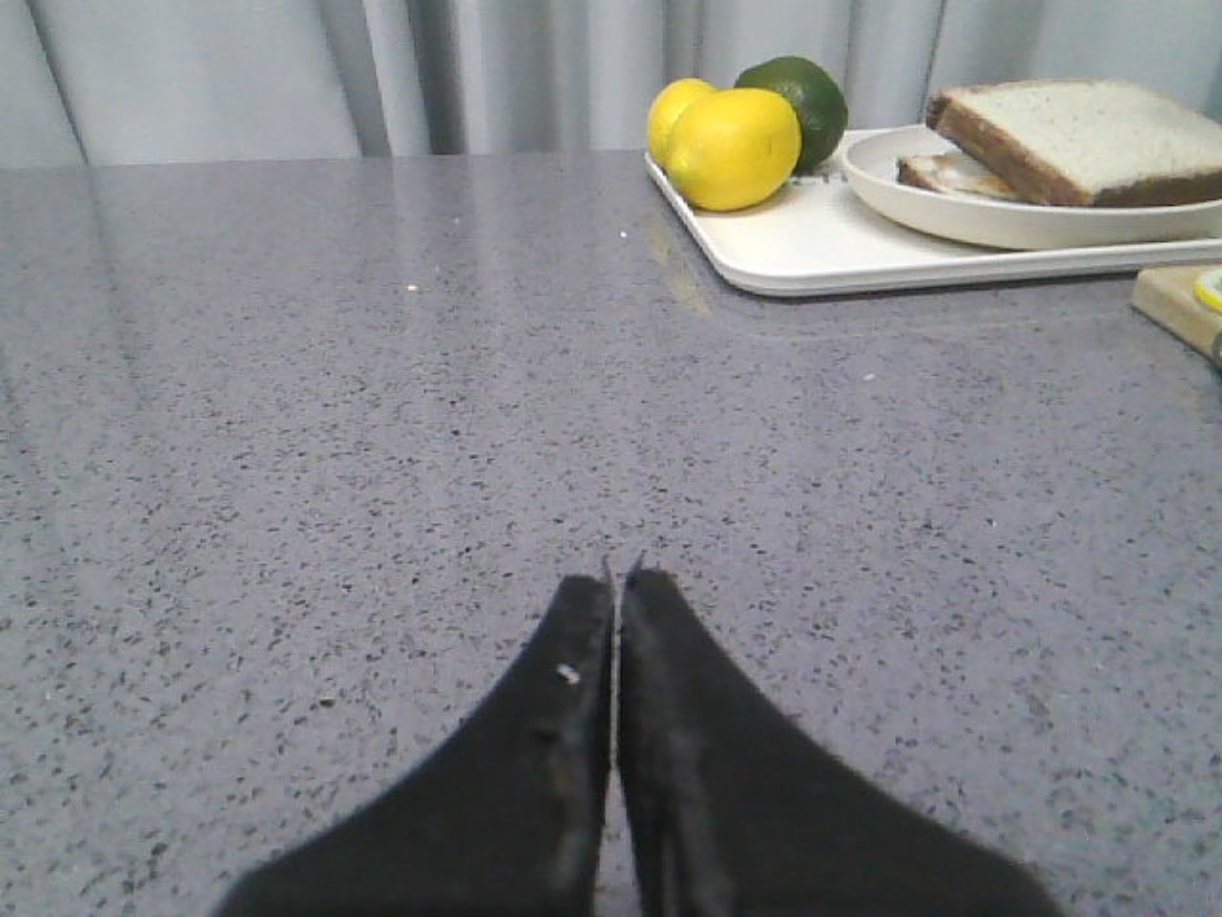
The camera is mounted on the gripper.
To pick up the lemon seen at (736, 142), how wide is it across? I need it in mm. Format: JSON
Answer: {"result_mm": 73}
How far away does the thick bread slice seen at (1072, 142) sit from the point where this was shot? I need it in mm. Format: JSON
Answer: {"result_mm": 441}
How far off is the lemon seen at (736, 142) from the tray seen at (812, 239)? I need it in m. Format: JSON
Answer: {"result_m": 0.07}
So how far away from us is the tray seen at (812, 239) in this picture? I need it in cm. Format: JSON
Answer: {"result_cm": 47}
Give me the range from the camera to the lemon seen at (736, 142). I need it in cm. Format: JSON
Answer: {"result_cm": 49}
